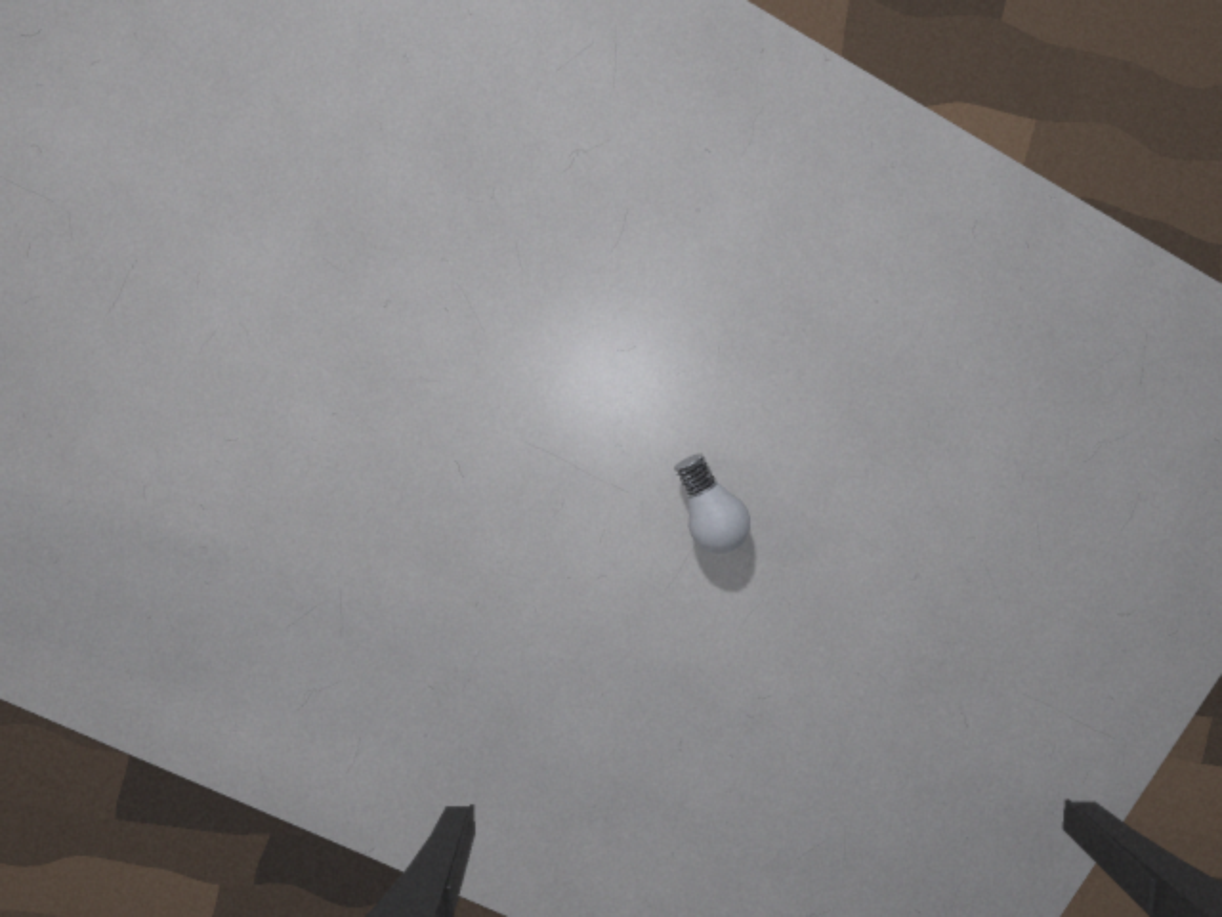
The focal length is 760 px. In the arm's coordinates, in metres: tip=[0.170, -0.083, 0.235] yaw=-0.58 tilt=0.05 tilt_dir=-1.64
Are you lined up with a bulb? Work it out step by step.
Bulb: pixel (713, 509)
Spot straight below the gripper: (639, 484)
Error right in the picture ≈ 0.029 m
Error up in the picture ≈ -0.005 m
Picture right, in the arm's axes = (cos(yaw), sin(yaw)) = (cos(-0.58), sin(-0.58)) = (0.836, -0.548)
Picture up, in the arm's axes = (-sin(yaw), cos(yaw)) = (0.548, 0.836)
Move = error right * picture right + error up * picture up = 0.029 * (0.836, -0.548) + (-0.005) * (0.548, 0.836) = (0.022, -0.020) m
New position = tip + move = (0.170, -0.083) + (0.022, -0.020) = (0.192, -0.103) m
Distance to move = sqrt(0.022^2 + (-0.020)^2) = 0.030 m
Lined up (within 0.02 m)? 0.030 >= 0.02, so no
